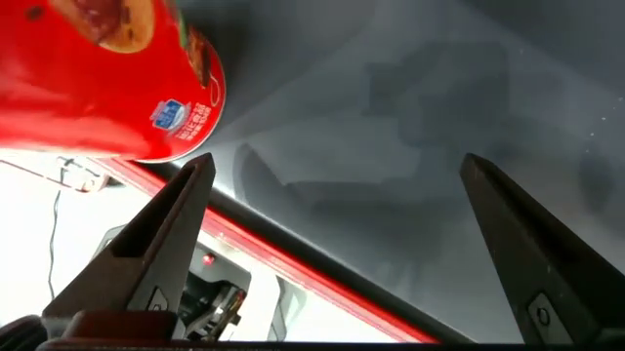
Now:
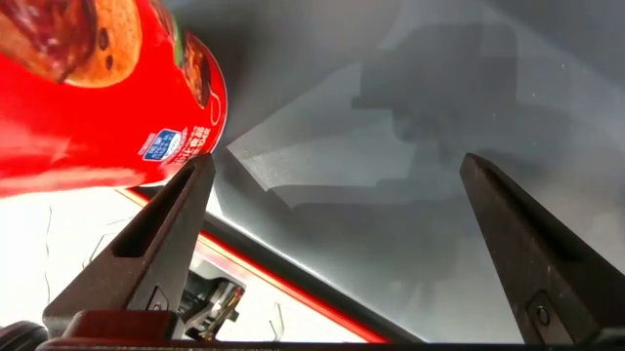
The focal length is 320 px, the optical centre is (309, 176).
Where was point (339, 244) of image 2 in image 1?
[333, 221]
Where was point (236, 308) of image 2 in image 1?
[238, 312]
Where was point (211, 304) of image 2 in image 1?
[213, 308]
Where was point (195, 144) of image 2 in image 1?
[197, 120]
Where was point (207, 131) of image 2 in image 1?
[208, 109]
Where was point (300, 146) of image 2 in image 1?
[294, 128]
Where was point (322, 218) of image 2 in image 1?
[316, 197]
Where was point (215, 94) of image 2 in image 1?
[214, 78]
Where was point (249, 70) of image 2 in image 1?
[246, 58]
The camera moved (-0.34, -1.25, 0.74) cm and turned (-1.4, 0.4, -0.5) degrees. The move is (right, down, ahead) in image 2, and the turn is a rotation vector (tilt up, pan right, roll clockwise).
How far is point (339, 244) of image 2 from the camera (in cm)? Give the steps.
Match in image 1: (333, 221)
Lens distortion: small
Without the rotation = (333, 221) rotated by (1.4, -0.4, 0.5) degrees = (330, 213)
Shift in y = 213 - 244 = -31 px
Pixels from centre = 213 - 176 = 37 px
Depth = (focal length * move down - pixels from centre * move ahead) / shift = (320 * (-1.25) - 37 * 0.74) / (-31) = (-400 - 27.38) / (-31) = -427.38 / (-31) = 13.8 cm
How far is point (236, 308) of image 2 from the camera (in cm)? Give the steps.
Match in image 1: (238, 312)
Lens distortion: small
Without the rotation = (238, 312) rotated by (1.4, -0.4, 0.5) degrees = (235, 302)
Shift in y = 302 - 308 = -6 px, too small to triangulate
Depth ≈ 89.2 cm
